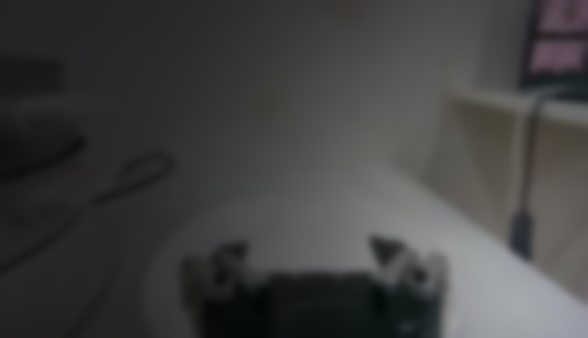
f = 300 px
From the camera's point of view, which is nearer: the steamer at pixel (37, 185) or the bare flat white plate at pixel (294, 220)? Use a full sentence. The nearer to the camera, of the steamer at pixel (37, 185) and the bare flat white plate at pixel (294, 220), is the steamer.
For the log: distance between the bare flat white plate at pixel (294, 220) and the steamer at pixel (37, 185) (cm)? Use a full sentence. The steamer at pixel (37, 185) lies at a distance from the bare flat white plate at pixel (294, 220) of about 29.0 cm.
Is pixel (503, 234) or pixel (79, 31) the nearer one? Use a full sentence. Between pixel (503, 234) and pixel (79, 31), the one more in the foreground is pixel (79, 31).
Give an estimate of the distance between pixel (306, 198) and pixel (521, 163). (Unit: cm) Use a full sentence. The 3D distance between pixel (306, 198) and pixel (521, 163) comes to 37.9 cm.
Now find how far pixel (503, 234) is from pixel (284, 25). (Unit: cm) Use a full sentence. Taking depth into account, pixel (284, 25) and pixel (503, 234) are 77.1 cm apart.
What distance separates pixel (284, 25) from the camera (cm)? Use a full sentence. Relative to the camera, pixel (284, 25) sits at a depth of 56.3 cm.
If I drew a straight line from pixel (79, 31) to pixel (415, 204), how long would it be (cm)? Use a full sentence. Pixel (79, 31) and pixel (415, 204) are 64.5 cm apart.
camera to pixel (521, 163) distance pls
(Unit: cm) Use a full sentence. Relative to the camera, pixel (521, 163) sits at a depth of 52.0 cm.
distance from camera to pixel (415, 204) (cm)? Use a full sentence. The camera depth at pixel (415, 204) is 50.0 cm.
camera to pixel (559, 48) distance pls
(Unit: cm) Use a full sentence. Looking through the camera, pixel (559, 48) is about 56.9 cm away.
